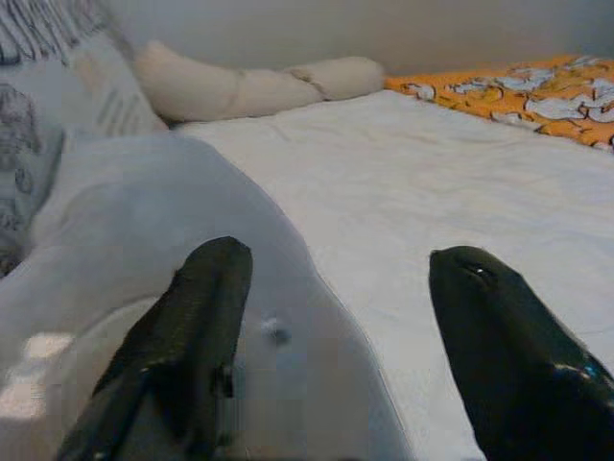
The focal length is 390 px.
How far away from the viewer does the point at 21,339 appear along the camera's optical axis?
0.12 m

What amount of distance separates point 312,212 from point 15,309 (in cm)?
48.2

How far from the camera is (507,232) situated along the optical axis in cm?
53.2

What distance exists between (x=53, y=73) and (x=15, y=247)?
253 millimetres

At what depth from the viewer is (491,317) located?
0.232 feet

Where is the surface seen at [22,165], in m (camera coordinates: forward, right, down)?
(0.285, -0.209, -0.048)

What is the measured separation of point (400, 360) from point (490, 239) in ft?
0.84

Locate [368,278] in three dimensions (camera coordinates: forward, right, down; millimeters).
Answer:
(452, 66, 53)

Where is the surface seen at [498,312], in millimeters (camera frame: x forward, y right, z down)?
(70, 33, 14)

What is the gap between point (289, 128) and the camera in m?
0.95

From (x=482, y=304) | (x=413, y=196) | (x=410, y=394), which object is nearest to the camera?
(x=482, y=304)

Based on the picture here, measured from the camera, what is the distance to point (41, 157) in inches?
12.34

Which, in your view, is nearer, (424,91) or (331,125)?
(331,125)

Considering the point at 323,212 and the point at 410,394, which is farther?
the point at 323,212

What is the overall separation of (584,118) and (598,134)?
11.6 cm

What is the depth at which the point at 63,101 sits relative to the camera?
0.41 metres

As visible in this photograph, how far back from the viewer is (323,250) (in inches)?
19.94

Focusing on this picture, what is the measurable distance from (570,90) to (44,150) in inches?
50.00

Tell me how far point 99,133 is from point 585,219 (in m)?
0.66

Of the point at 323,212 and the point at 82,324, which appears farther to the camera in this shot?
the point at 323,212

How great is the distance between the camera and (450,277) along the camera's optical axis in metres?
0.09

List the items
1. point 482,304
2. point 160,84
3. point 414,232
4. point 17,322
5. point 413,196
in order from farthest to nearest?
point 160,84 > point 413,196 > point 414,232 > point 17,322 > point 482,304

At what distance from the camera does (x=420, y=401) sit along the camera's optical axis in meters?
0.31
